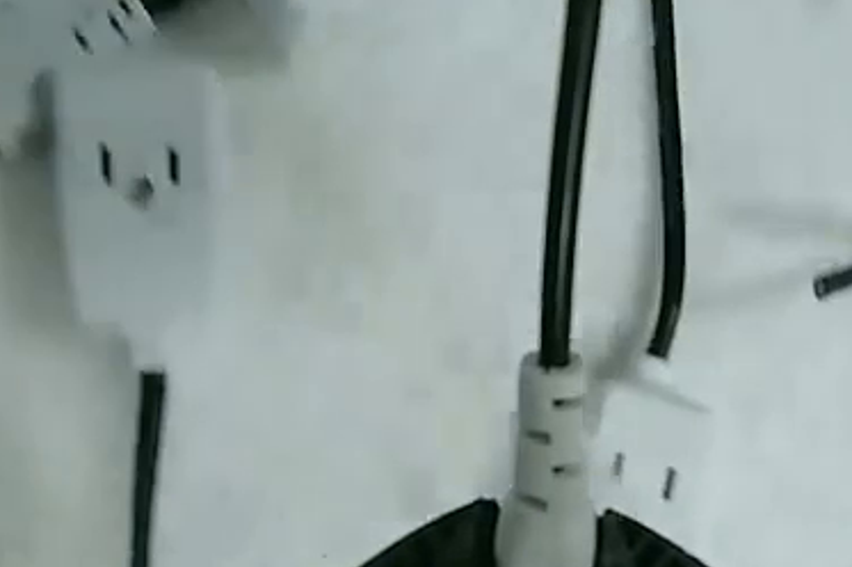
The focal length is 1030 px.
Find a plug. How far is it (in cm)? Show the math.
Location: (138, 115)
Opposite edges: (138, 53), (147, 364)
Size in the image = √((147 - 138)² + (364 - 53)²) = 311 px
Actual size ≈ 6.6 cm
Distance = focal length × actual size / size in the image = 1030 × 6.6 / 311 = 21.9 cm
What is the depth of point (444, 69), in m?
0.232
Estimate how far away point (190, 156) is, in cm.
20.4
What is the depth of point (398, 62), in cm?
23.0
